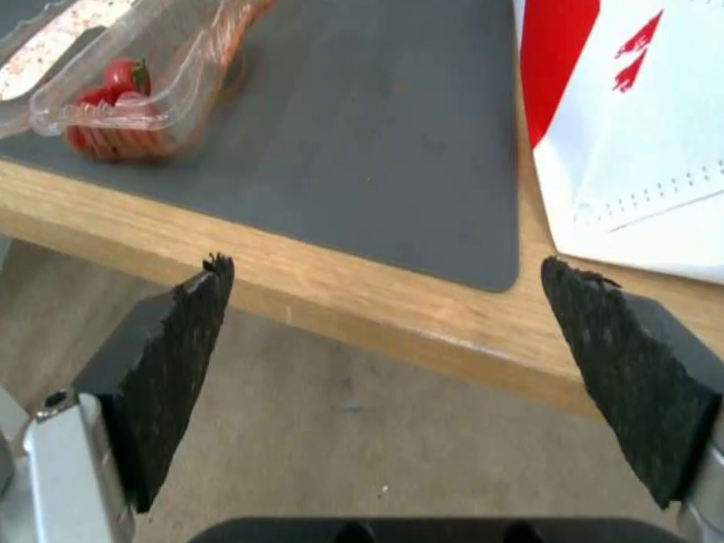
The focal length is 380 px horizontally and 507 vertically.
> From this vantage point, how far off is the takeout bag @ (645,109)? Roughly is fine.
153 mm.
> From this vantage point, how far off is the spot at (74,133)? Roughly is fine.
204 mm.
> From this vantage point, how far off is the spot at (433,330)? Roughly is fine.
175 mm.
> From this vantage point, how far off is the food box @ (133,76)? Roughly is fine.
218 mm.
> From this vantage point, how far off is the spot at (293,341)? Roughly is fine.
1029 mm.
> From this vantage point, how far off is the spot at (97,449)? Roughly is fine.
62 mm.
> Compute the norm of the vector from the spot at (205,176) to the food box @ (133,76). Roughly is fine.
62 mm.
